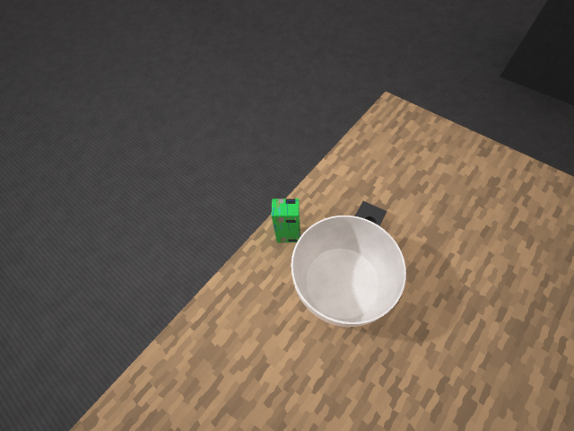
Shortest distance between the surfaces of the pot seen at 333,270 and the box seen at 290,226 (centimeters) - 1.9 centimeters
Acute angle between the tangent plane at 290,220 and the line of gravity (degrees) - 1°
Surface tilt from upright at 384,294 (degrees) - 24°
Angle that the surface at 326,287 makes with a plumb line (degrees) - 90°
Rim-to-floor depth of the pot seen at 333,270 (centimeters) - 8.1 centimeters
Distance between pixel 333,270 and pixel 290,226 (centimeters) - 10.7 centimeters
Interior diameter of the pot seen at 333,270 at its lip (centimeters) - 15.7 centimeters
